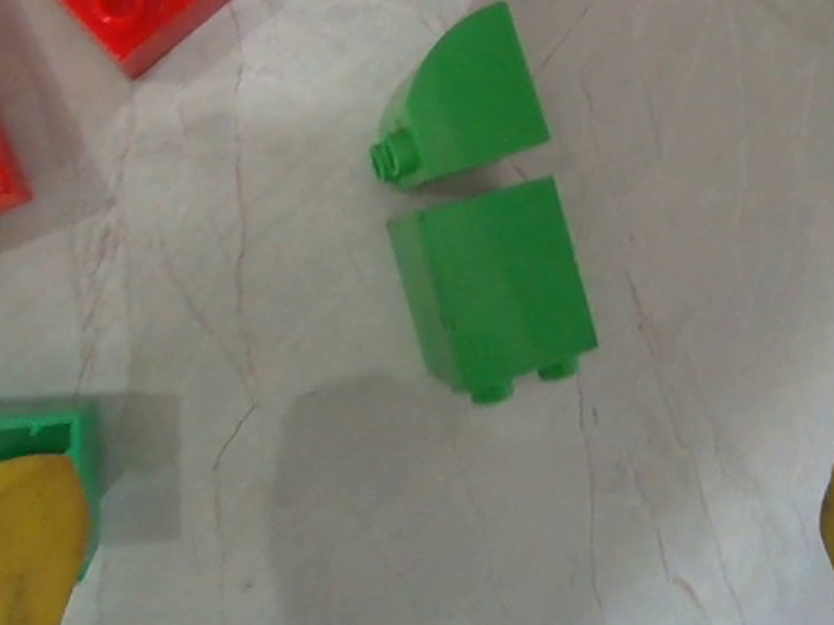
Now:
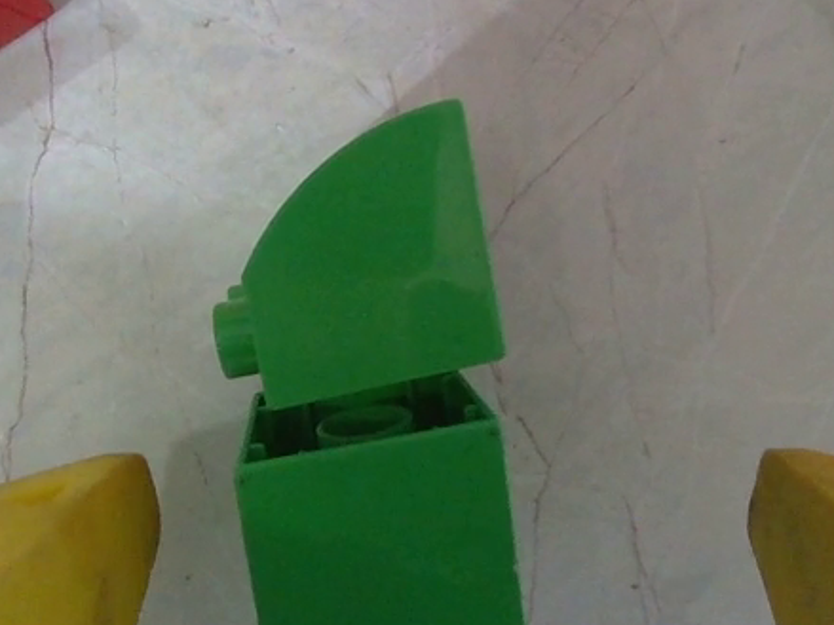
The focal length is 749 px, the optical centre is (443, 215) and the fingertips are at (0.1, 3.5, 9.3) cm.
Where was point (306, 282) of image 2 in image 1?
[441, 104]
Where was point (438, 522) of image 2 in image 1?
[533, 236]
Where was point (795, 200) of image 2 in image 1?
[696, 69]
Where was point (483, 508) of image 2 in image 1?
[554, 227]
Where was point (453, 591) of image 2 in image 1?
[546, 277]
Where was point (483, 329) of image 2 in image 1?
[539, 123]
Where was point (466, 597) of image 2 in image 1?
[554, 280]
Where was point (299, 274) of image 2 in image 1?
[436, 100]
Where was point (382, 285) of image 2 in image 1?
[482, 102]
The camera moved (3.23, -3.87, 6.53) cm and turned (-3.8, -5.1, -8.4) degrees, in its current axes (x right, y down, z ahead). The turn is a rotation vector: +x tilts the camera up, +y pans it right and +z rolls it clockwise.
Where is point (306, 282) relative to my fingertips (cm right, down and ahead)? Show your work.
Same point in image 1: (441, 104)
Lens distortion: small
Without the rotation = (441, 104) rotated by (3.8, 5.1, 8.4) degrees = (528, 58)
Parallax in y = 58 - 282 = -224 px
Pixels from centre = 58 - 215 = -157 px
Depth = (focal length · move down - pixels from centre · move ahead) / parallax = (749 · (-3.87) - (-157) · 6.53) / (-224) = (-2898.63 - (-1025.21)) / (-224) = -1873.42 / (-224) = 8.4 cm
Right of the camera = (x - centre x) · depth / focal length = (306 - 443) · 8.4 / 749 = -1.5 cm
Down from the camera = (y - centre y) · depth / focal length = (282 - 215) · 8.4 / 749 = 0.8 cm
Offset = (right, down, depth) - fingertips = (-1.5, 0.8, 8.4) - (0.1, 3.5, 9.3) = (-1.6, -2.7, -0.9) cm
Between the fingers? no
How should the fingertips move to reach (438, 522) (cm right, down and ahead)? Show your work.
Same point in image 1: (533, 236)
Lens distortion: small
Without the rotation = (533, 236) rotated by (3.8, 5.1, 8.4) degrees = (601, 204)
Parallax in y = 204 - 522 = -318 px
Pixels from centre = 204 - 215 = -11 px
Depth = (focal length · move down - pixels from centre · move ahead) / parallax = (749 · (-3.87) - (-11) · 6.53) / (-318) = (-2898.63 - (-71.83)) / (-318) = -2826.8 / (-318) = 8.9 cm
Right of the camera = (x - centre x) · depth / focal length = (438 - 443) · 8.9 / 749 = -0.1 cm
Down from the camera = (y - centre y) · depth / focal length = (522 - 215) · 8.9 / 749 = 3.6 cm
Offset = (right, down, depth) - fingertips = (-0.1, 3.6, 8.9) - (0.1, 3.5, 9.3) = (-0.2, 0.1, -0.4) cm
Between the fingers? yes
